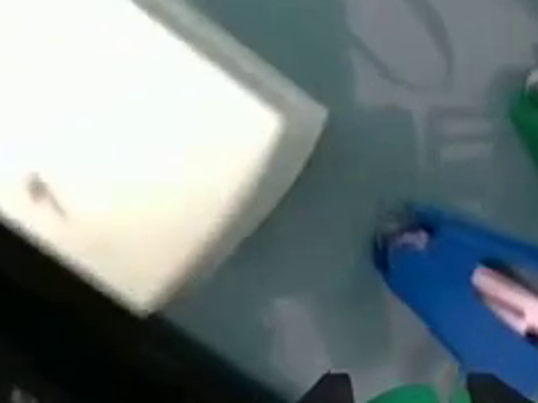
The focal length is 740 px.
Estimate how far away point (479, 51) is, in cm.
13.1
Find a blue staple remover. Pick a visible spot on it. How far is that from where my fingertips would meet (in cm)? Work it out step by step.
Where the fingertips would meet: pixel (405, 399), depth ~ 11.0 cm
Blue staple remover: pixel (438, 253), depth ~ 12.5 cm
Forward = object depth - fingertip depth = 12.5 - 11.0 = 1.5 cm
Right of the fingertips ~ 0.7 cm
Down from the fingertips ~ -2.2 cm
Straight-line distance = sqrt(forward**2 + right**2 + down**2) = sqrt(1.5**2 + 0.7**2 + (-2.2)**2) = 2.8 cm
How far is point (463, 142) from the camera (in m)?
0.136
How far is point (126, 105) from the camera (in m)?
0.077
